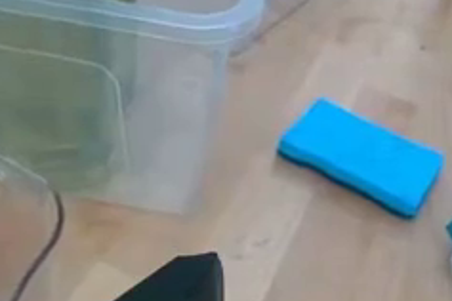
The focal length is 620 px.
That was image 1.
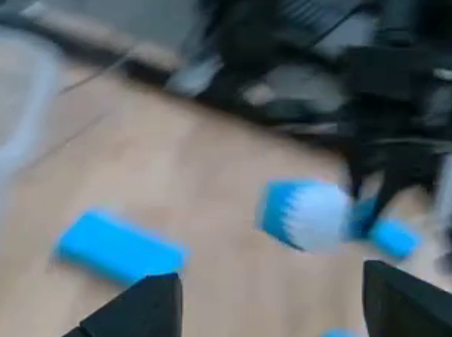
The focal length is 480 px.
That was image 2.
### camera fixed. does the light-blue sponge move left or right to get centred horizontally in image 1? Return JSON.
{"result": "left"}

